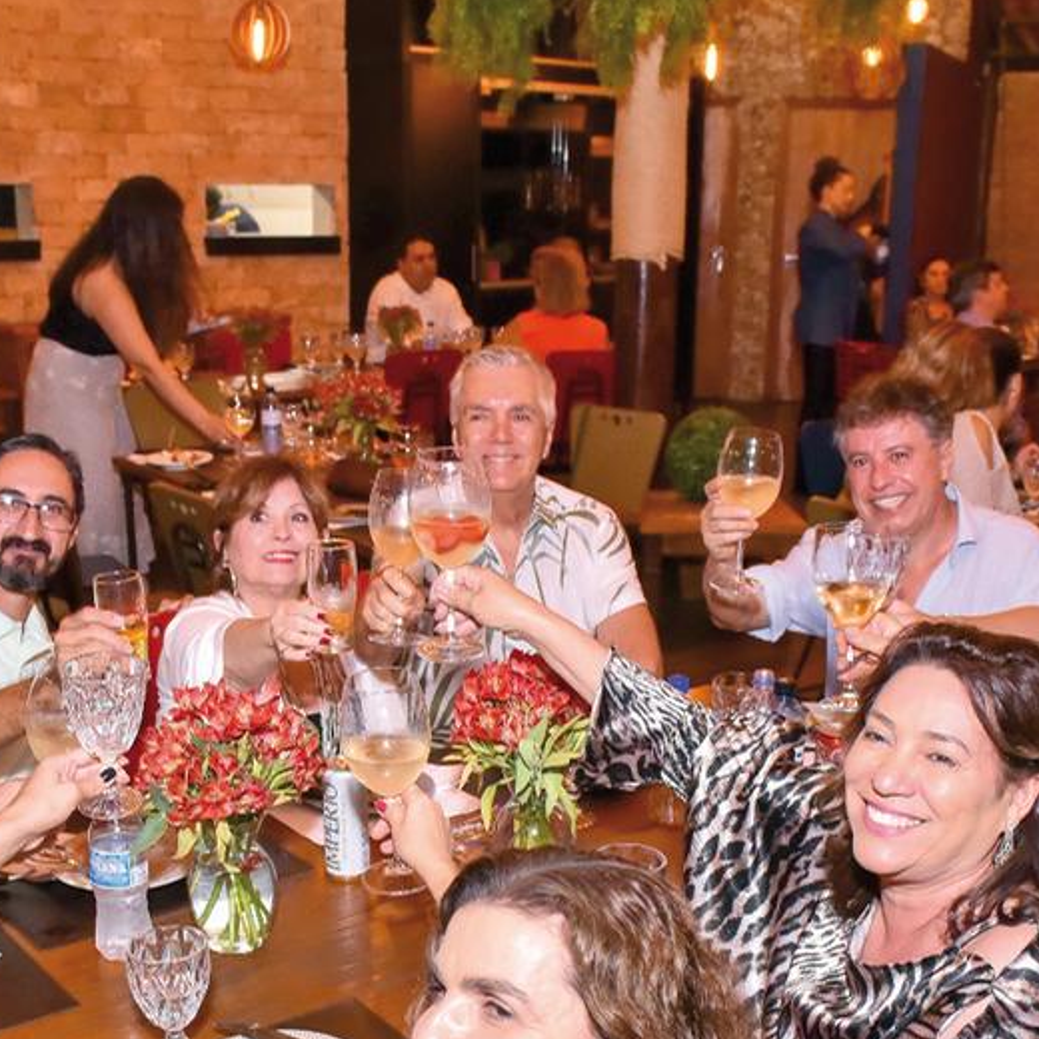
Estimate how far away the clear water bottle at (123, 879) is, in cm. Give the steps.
Endpoints: (111, 818), (123, 959)
Actual span ≈ 22.4 cm
Apparent span = sqrt((123 - 111)^2 + (959 - 818)^2) = 142 px
Focal length ≈ 1610 px
Depth = focal length * actual span / apparent span = 1610 * 22.4 / 142 = 254.0 cm
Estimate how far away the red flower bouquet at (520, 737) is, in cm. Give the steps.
Endpoints: (520, 651), (520, 848)
Actual span ≈ 32.7 cm
Apparent span = 848 - 651 = 197 px
Depth = focal length * actual span / apparent span = 1610 * 32.7 / 197 = 267.2 cm
